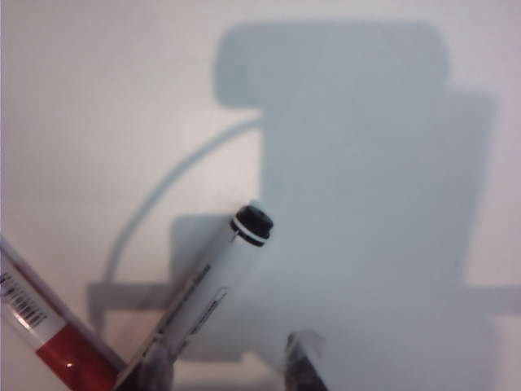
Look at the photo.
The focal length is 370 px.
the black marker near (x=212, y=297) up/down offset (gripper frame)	down: 2.6 centimetres
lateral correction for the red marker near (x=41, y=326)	left
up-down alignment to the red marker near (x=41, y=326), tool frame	down: 4.0 centimetres
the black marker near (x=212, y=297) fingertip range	4.8 centimetres
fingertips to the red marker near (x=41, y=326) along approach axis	3.5 centimetres
